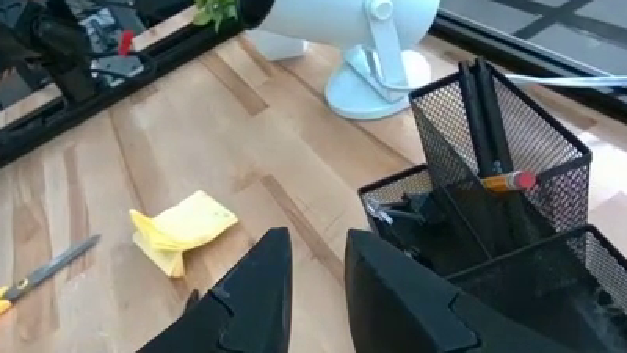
**Question:** Give me the direct distance from the point at (x=293, y=206) to the point at (x=367, y=316). (in cm) Tell me briefly.
**Answer:** Approximately 33.7 centimetres.

**Question:** How far away does the point at (x=532, y=156) sit from the point where this was shot? (in cm) Answer in a sentence.
**Answer:** It's roughly 29.8 centimetres from the lens.

**Question:** Which one is closer up, the point at (x=367, y=316) or the point at (x=566, y=217)? Tell me briefly.
**Answer:** the point at (x=367, y=316)

**Question:** At what distance from the camera does the point at (x=463, y=229) appear? (in cm) Answer in a sentence.
**Answer:** The camera is 30.8 centimetres from the point at (x=463, y=229).

**Question:** Is the point at (x=427, y=168) less than 15 centimetres out from the lens? True or false?
**Answer:** false

**Question:** Let me know the depth of the point at (x=293, y=206). (in cm) Tell me briefly.
**Answer:** Close to 42.7 centimetres.

**Question:** What's the range from the camera to the point at (x=369, y=11)? (in cm) Answer in a sentence.
**Answer:** I'd estimate 39.7 centimetres.

